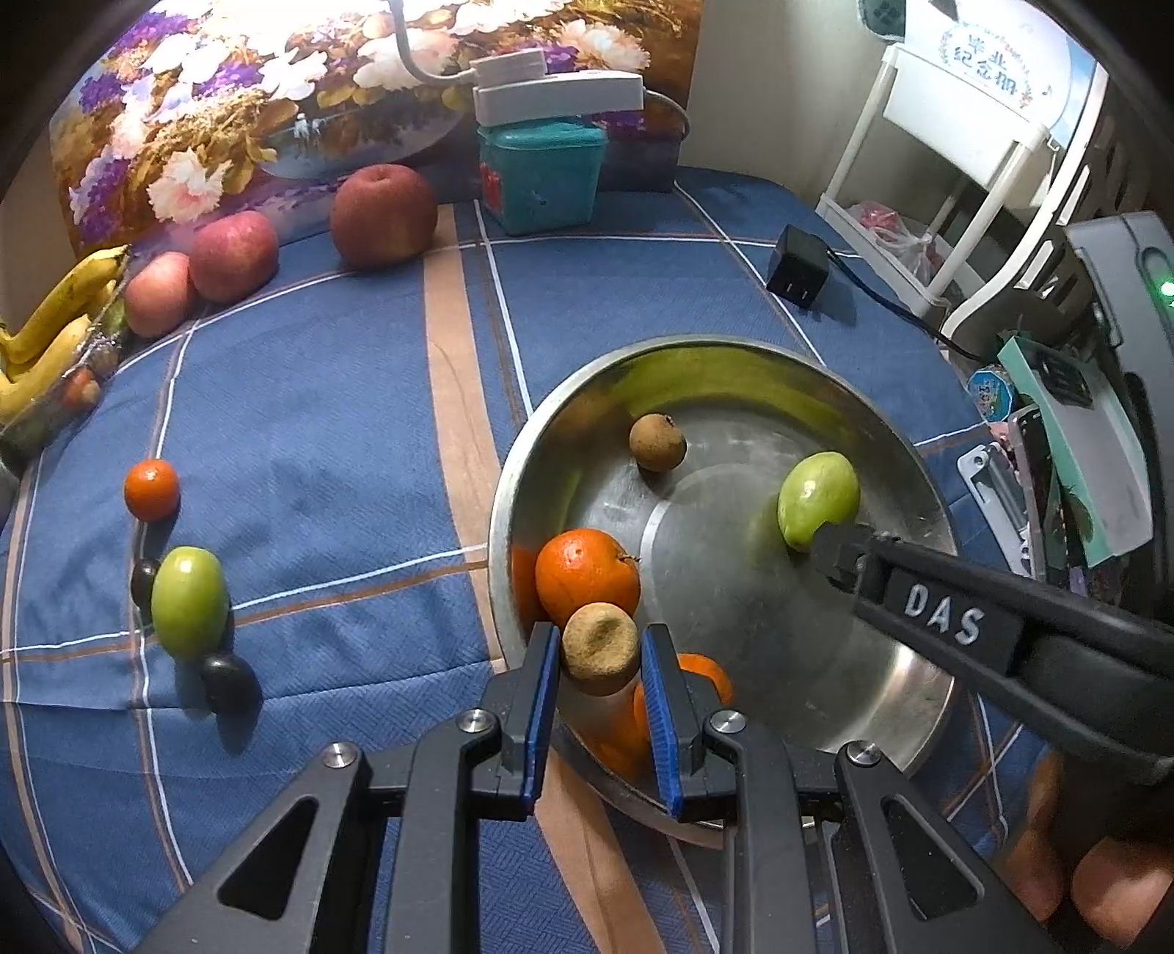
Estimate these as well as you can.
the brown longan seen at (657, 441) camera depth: 195 millimeters.
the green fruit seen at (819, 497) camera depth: 180 millimeters.
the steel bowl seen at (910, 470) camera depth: 205 millimeters.
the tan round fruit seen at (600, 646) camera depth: 118 millimeters.
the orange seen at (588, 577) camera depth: 151 millimeters.
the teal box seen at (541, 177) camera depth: 243 millimeters.
